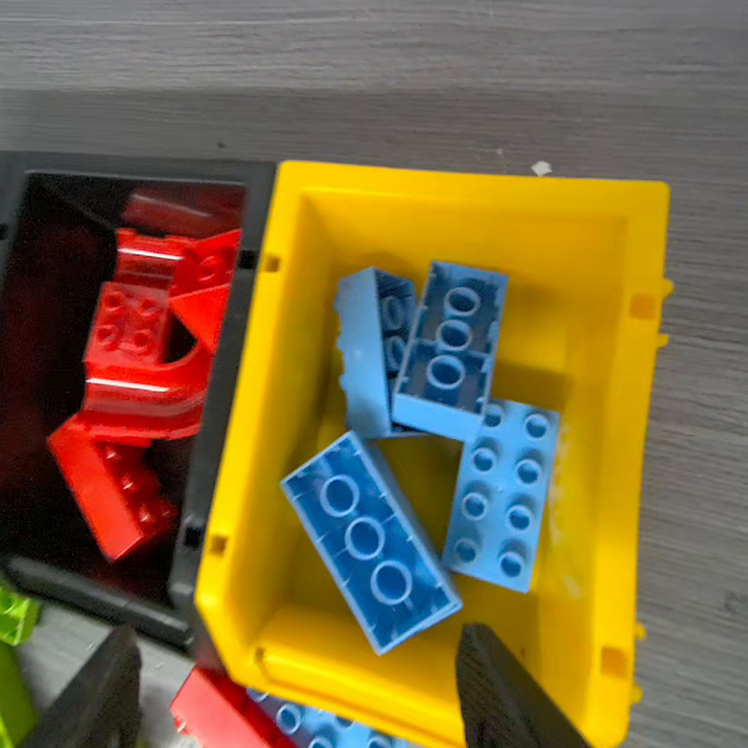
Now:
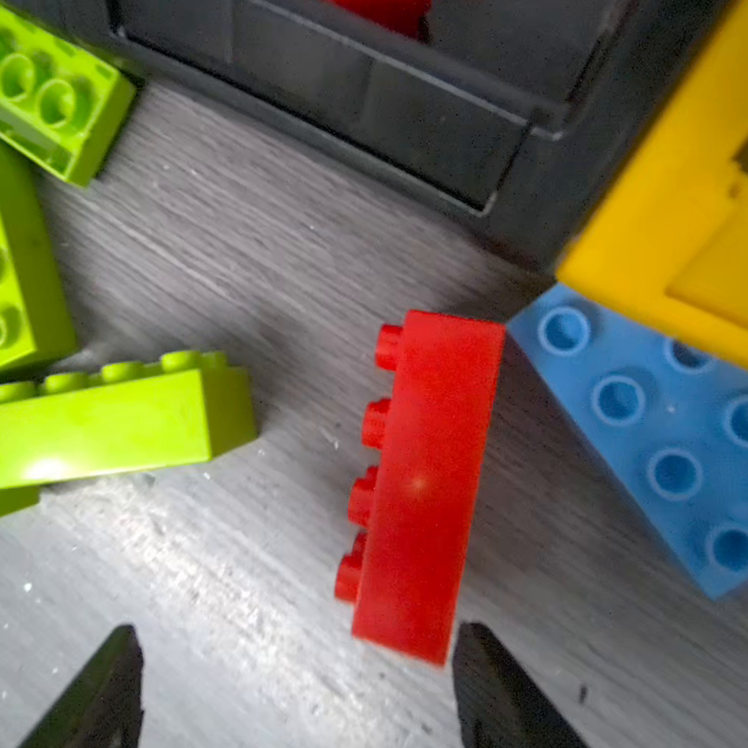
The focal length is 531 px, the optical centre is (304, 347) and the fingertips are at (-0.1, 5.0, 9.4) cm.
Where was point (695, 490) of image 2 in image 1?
out of view
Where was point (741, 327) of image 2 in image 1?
[299, 691]
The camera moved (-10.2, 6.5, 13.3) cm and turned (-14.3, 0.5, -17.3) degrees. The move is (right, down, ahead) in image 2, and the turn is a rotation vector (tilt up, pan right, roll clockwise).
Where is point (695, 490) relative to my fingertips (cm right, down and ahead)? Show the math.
Same point in image 1: out of view, so can't triangulate
Estimated depth ~ 9.9 cm
Right of the camera ~ 7.4 cm
Down from the camera ~ 2.5 cm
From the fingertips = (right, down, depth) - fingertips = (7.4, 2.5, 9.9) - (-0.1, 5.0, 9.4) = (7.5, -2.5, 0.5) cm
Is that point where the fingertips would close? no
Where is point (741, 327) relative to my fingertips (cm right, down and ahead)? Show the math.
Same point in image 1: (299, 691)
Lens distortion: small
Without the rotation = (299, 691) rotated by (14.3, -0.5, 17.3) degrees = (223, 513)
Disparity in x = 223 - 741 = -518 px
Pixels from centre = 223 - 304 = -81 px
Depth = (focal length * move right - pixels from centre * move ahead) / disparity = (531 * (-10.2) - (-81) * 13.3) / (-518) = (-5416.2 - (-1077.3)) / (-518) = -4338.9 / (-518) = 8.4 cm
Right of the camera = (x - centre x) * depth / focal length = (741 - 304) * 8.4 / 531 = 6.9 cm
Down from the camera = (y - centre y) * depth / focal length = (327 - 347) * 8.4 / 531 = -0.3 cm
From the fingertips = (right, down, depth) - fingertips = (6.9, -0.3, 8.4) - (-0.1, 5.0, 9.4) = (7.0, -5.3, -1.0) cm
Is that point where the fingertips would close? no
